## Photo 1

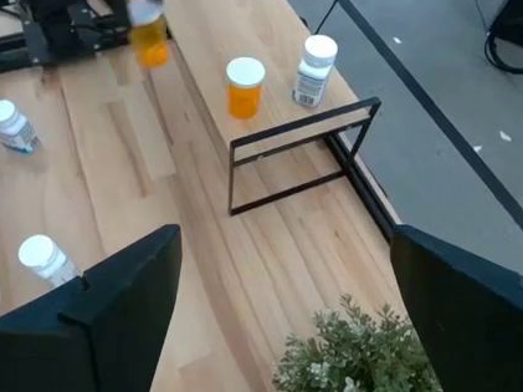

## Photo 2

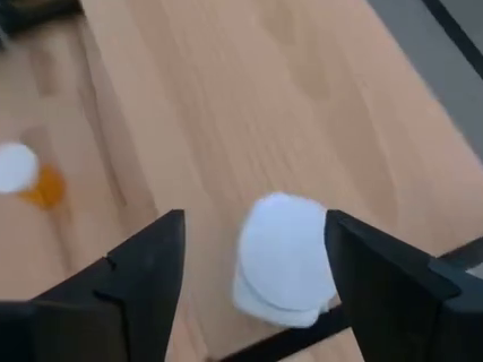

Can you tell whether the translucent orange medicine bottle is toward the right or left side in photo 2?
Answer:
Left
